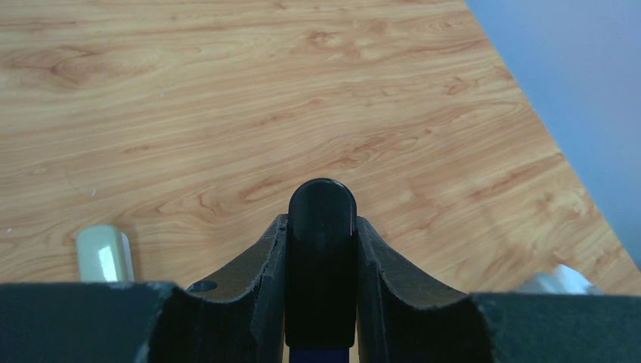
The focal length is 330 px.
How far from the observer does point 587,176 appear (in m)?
0.604

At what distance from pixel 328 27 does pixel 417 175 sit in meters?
0.257

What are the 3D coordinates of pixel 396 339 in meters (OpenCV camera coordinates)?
(0.015, 0.032, 0.068)

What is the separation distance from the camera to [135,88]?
1.153 ft

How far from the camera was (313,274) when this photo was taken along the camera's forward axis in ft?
0.394

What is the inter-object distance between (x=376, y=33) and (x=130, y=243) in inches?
17.77

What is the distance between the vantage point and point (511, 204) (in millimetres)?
484

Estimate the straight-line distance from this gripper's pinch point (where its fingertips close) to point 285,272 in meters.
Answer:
0.035

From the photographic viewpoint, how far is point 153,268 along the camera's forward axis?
29.7cm

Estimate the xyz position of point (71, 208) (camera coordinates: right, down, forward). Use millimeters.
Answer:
(-230, 21, 291)

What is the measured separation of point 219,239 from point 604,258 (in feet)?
1.904

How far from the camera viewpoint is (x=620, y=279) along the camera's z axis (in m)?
0.506

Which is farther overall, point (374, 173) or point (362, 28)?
point (362, 28)

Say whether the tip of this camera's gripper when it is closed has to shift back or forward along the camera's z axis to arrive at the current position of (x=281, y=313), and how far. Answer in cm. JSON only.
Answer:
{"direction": "back", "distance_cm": 3.8}

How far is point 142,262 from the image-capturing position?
0.968 ft

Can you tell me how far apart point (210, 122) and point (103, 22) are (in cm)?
16.8

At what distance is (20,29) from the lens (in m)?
0.333

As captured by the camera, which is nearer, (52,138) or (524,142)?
(52,138)

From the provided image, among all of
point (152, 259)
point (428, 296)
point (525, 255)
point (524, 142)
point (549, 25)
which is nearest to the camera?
point (428, 296)

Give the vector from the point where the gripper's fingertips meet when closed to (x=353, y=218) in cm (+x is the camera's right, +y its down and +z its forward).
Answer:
(1.2, -0.4, -2.4)

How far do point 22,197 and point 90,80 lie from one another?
13.4 centimetres

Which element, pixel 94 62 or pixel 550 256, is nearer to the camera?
pixel 94 62

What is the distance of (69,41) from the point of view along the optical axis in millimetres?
346

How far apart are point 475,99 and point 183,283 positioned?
0.509 metres

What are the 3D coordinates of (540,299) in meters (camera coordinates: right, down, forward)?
(0.022, 0.012, 0.034)

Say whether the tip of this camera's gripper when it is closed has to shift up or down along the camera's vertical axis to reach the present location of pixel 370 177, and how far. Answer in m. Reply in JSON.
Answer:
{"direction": "up", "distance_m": 0.026}

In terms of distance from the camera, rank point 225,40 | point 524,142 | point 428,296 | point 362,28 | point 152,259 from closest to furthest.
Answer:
point 428,296, point 152,259, point 225,40, point 362,28, point 524,142
